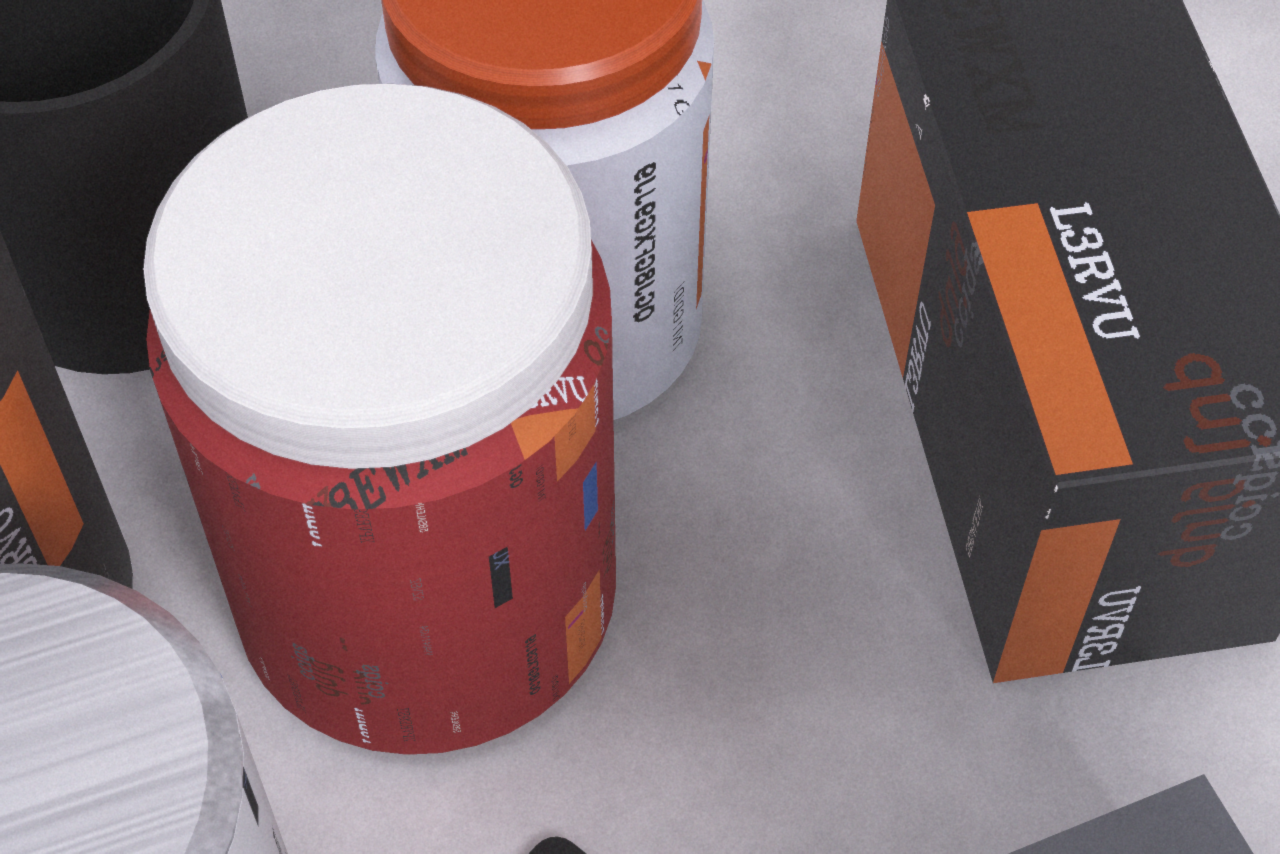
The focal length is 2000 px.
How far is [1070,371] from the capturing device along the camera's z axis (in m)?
0.36

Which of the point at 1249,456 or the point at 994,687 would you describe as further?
the point at 994,687

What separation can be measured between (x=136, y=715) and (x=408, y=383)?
64mm

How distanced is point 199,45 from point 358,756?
14.4cm

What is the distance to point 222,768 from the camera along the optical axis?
275 mm

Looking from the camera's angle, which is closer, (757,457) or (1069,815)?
(1069,815)

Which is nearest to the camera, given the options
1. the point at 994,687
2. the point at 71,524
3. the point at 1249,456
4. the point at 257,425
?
the point at 257,425

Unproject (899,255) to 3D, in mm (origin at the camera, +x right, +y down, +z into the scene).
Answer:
(56, -37, 434)

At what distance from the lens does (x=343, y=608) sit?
342mm

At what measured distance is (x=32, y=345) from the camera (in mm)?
343

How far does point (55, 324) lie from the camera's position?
434mm

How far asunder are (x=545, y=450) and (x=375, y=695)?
0.237ft

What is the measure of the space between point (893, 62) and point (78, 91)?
18.8 cm

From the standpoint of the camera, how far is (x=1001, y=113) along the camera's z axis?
1.289 ft

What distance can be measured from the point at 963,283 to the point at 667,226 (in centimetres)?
5.8

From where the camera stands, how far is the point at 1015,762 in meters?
0.39

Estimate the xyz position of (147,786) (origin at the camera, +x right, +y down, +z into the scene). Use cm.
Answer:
(-6.7, 4.9, 27.2)

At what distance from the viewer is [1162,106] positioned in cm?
39.4

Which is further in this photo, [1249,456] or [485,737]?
[485,737]

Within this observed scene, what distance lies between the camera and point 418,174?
0.33m

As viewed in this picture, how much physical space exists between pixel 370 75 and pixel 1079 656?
0.23 meters

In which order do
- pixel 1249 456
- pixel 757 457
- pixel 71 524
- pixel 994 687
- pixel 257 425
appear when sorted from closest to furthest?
pixel 257 425
pixel 1249 456
pixel 71 524
pixel 994 687
pixel 757 457

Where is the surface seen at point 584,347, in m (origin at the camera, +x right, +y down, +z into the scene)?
(-0.009, -0.013, 0.329)
